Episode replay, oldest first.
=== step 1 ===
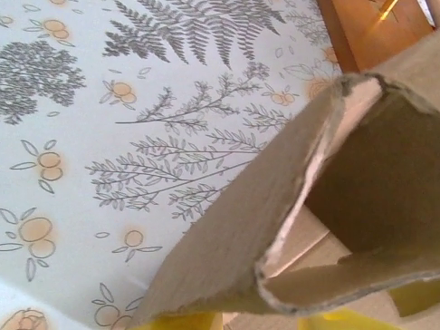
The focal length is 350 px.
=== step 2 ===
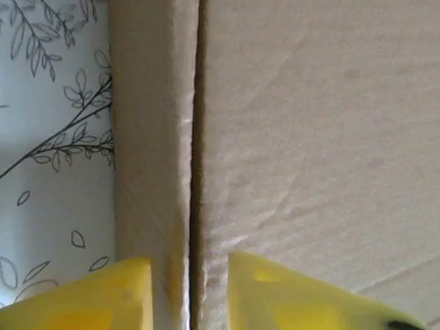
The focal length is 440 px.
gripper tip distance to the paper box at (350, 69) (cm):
7.5
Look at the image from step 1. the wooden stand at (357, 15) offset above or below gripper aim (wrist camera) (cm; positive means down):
-7.4
